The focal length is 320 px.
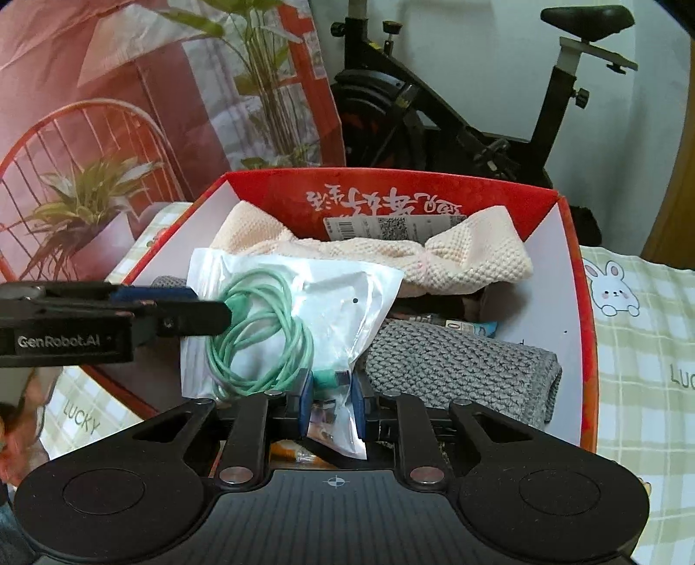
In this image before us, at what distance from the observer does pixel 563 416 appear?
0.368ft

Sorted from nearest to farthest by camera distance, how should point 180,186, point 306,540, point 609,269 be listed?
point 306,540, point 609,269, point 180,186

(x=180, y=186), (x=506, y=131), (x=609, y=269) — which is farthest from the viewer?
(x=506, y=131)

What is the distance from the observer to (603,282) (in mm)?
273

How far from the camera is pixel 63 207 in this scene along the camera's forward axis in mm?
405

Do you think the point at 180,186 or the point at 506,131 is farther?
the point at 506,131

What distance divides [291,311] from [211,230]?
169mm

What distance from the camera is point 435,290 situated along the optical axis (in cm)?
20.3

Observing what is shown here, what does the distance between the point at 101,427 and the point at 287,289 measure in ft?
1.004

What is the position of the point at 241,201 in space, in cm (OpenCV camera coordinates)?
(-8.6, -9.6, 28.7)

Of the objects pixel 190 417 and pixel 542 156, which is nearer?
pixel 190 417

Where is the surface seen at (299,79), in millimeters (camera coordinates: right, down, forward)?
(-88, -588, 701)

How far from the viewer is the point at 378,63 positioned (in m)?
0.747

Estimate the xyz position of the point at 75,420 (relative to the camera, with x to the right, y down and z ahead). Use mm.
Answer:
(-327, 148, 294)

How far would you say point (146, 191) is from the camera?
539 millimetres

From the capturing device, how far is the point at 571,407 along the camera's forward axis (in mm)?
109

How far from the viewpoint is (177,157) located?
56.5 centimetres

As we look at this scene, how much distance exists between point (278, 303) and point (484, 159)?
0.674 m

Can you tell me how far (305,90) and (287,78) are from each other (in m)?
0.072

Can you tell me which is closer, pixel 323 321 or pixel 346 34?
pixel 323 321

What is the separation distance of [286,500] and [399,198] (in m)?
0.239

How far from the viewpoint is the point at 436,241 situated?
21.2 centimetres

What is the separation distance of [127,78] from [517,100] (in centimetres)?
109.3
